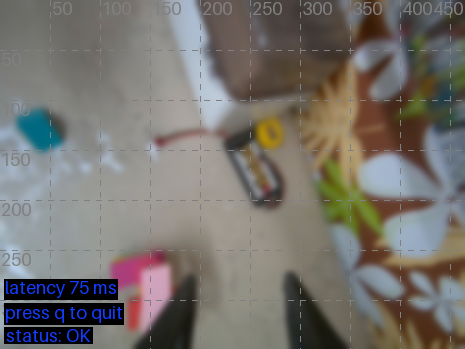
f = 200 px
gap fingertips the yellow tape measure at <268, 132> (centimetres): 35.9
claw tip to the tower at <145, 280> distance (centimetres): 15.9
